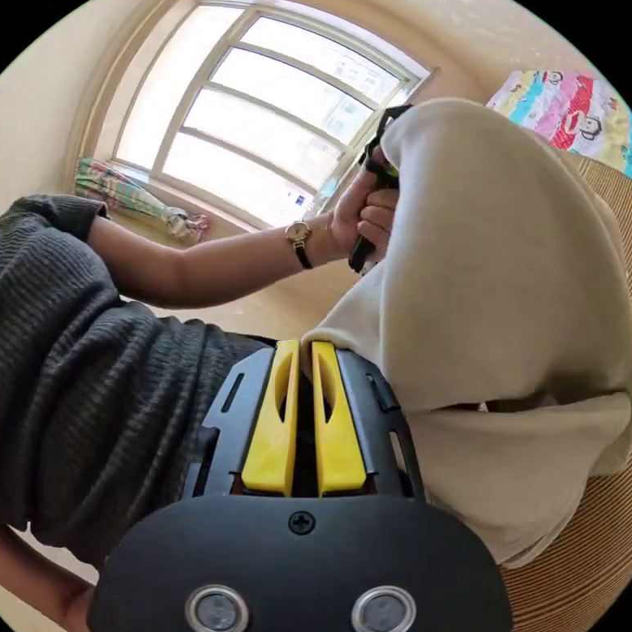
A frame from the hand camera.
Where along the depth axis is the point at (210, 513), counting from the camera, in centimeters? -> 3.7
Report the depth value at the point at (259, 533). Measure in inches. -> 1.4
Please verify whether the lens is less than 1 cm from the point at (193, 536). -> No
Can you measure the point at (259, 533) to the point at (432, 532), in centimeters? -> 4.2
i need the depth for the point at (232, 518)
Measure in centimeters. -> 3.7
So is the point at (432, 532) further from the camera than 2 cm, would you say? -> Yes
